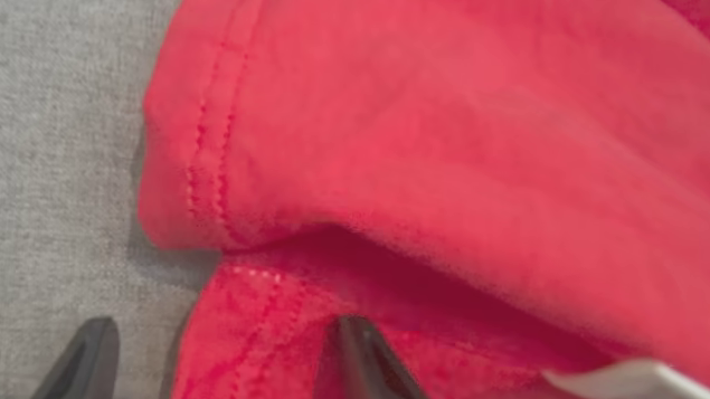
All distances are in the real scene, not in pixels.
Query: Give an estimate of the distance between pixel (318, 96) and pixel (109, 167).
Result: around 1.9 inches
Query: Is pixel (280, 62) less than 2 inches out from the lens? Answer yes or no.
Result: no
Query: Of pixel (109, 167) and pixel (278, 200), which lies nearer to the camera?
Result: pixel (278, 200)
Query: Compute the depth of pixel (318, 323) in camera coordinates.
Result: around 4.3 inches
